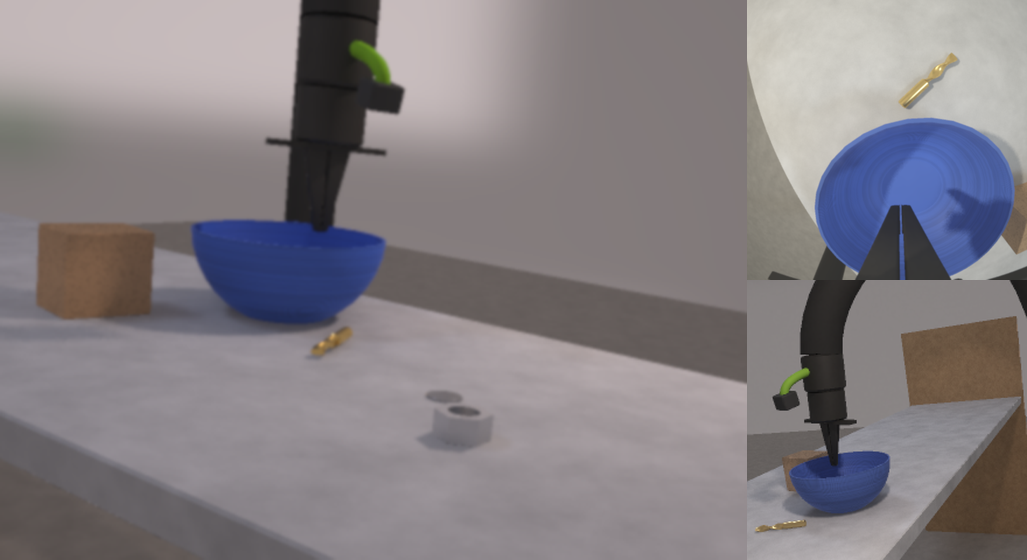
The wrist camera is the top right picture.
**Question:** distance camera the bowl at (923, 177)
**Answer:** 20.2 cm.

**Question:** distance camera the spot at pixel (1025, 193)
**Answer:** 18.1 cm.

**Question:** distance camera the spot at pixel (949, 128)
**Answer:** 13.6 cm.

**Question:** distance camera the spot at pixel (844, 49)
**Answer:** 17.9 cm.

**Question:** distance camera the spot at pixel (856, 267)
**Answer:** 15.0 cm.

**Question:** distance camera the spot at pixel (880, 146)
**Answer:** 17.4 cm.

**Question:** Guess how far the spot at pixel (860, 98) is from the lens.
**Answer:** 19.0 cm.

